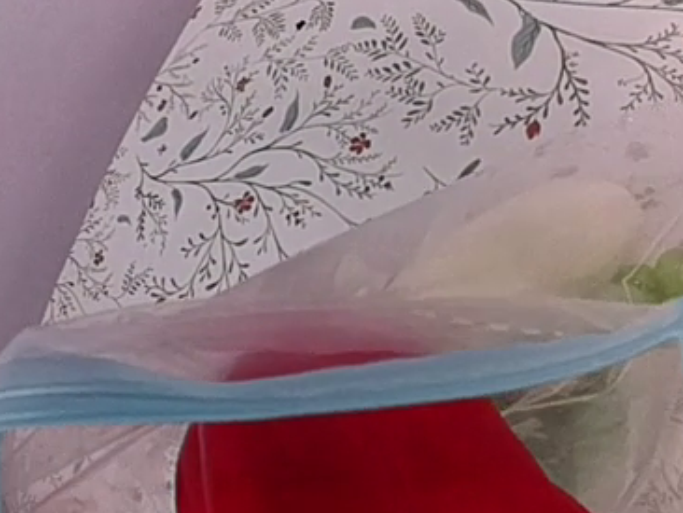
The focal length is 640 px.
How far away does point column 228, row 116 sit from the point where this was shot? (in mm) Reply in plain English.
The z-distance from the camera to point column 228, row 116 is 462 mm.
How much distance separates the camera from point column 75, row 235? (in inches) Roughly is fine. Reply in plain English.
Relative to the camera, point column 75, row 235 sits at a depth of 23 in.
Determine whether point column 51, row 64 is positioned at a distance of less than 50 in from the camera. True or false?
True.
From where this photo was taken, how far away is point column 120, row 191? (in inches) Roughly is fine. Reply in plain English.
The camera is separated from point column 120, row 191 by 20 in.
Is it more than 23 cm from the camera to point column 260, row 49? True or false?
True.
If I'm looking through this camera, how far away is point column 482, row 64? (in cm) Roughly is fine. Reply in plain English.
The range from the camera to point column 482, row 64 is 35 cm.
